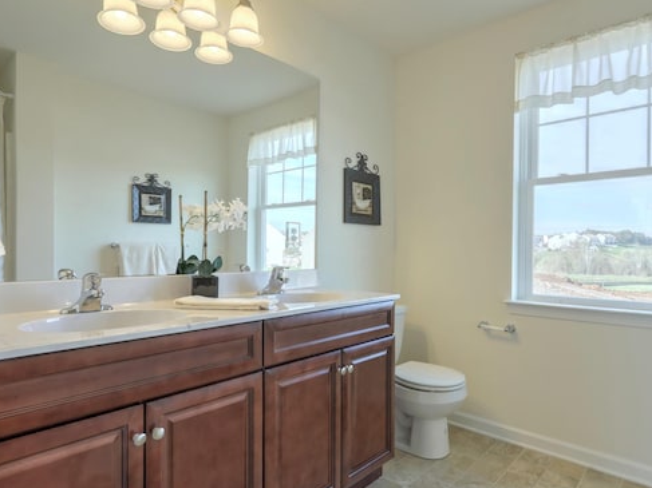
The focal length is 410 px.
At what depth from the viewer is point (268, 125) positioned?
2132 millimetres

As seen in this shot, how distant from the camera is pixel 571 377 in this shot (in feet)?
6.86

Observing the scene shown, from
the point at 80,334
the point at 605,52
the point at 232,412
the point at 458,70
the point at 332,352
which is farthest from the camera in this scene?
the point at 458,70

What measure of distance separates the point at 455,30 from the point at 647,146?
128 cm

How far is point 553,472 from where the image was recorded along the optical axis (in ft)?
6.41

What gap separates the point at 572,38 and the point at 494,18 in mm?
466

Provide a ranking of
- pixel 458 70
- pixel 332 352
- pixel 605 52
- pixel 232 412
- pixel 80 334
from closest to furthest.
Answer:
pixel 80 334
pixel 232 412
pixel 332 352
pixel 605 52
pixel 458 70

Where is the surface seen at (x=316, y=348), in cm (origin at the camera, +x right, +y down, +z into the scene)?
(-3, 41, 159)

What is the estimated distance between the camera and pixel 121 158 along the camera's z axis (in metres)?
1.68

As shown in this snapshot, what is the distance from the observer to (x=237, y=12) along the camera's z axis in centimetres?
175

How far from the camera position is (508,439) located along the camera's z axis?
231 centimetres

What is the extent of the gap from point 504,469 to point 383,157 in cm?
198

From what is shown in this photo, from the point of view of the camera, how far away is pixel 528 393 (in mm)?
2249

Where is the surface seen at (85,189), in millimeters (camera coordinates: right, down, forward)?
(-883, -201, 1596)

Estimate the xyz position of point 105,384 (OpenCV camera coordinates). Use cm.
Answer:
(-54, 35, 106)

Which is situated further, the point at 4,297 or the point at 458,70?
the point at 458,70

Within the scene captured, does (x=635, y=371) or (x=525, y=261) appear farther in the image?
(x=525, y=261)

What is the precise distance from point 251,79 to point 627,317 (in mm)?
2191

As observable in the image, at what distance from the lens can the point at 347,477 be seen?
169 cm

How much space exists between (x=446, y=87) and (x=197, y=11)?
1.61m

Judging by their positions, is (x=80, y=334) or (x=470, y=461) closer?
(x=80, y=334)

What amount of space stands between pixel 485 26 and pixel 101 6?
200 cm

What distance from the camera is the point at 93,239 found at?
1.61m
